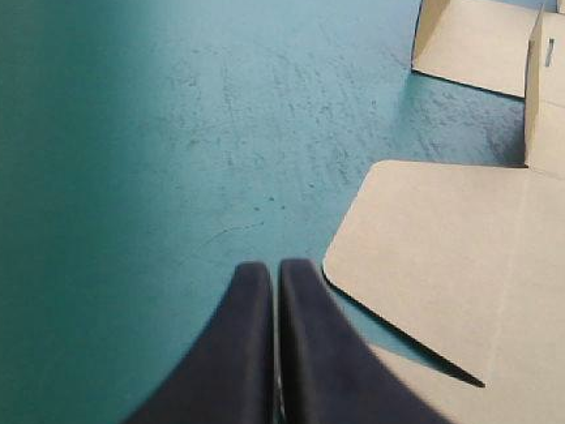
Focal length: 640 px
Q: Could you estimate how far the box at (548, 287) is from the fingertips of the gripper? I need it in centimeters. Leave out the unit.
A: 29.5
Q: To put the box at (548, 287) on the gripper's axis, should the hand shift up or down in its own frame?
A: down
